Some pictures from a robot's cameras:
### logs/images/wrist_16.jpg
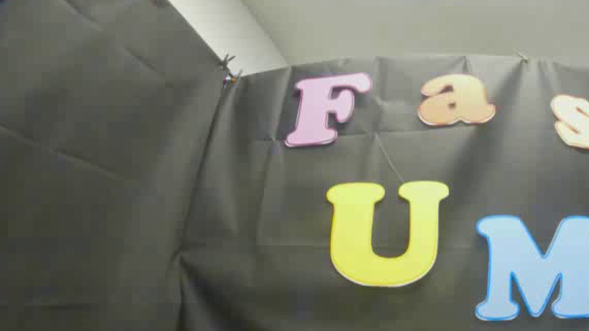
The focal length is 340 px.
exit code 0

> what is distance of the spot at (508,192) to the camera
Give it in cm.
81.1
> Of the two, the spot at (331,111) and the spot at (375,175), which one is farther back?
spot at (331,111)
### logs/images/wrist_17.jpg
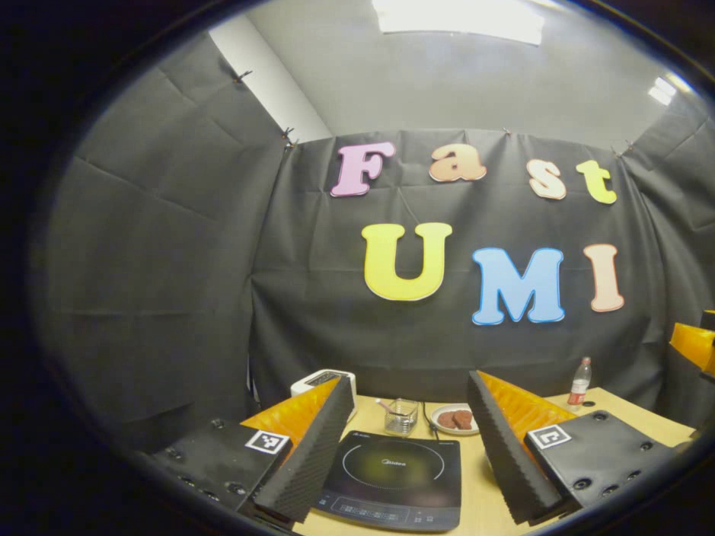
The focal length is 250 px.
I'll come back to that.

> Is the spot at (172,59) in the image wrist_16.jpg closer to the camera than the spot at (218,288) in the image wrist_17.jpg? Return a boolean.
false
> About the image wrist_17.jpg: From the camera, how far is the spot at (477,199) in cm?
89.7
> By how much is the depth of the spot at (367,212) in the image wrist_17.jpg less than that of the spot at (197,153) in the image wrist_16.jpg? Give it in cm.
24.5
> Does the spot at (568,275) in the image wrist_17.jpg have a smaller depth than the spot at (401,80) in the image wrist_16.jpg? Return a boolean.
true
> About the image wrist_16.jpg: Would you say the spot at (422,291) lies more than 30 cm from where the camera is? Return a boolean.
true
